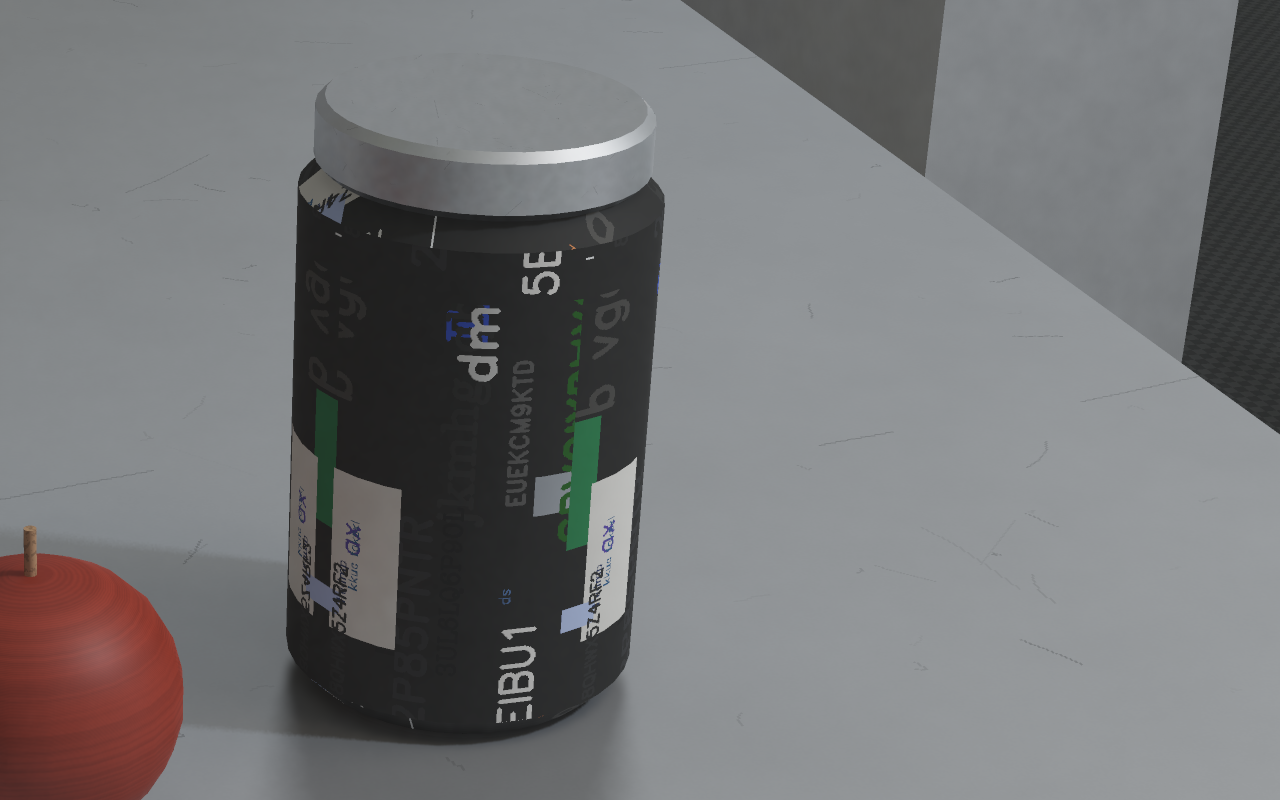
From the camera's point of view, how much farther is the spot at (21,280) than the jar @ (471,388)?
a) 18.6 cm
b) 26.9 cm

b) 26.9 cm

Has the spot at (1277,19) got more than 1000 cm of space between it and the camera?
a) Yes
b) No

b) No

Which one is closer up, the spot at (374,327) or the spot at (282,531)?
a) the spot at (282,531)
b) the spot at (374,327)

b) the spot at (374,327)

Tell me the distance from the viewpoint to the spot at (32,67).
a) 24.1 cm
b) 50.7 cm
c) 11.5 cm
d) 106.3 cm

d) 106.3 cm

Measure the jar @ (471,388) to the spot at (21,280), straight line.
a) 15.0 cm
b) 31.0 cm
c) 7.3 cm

b) 31.0 cm

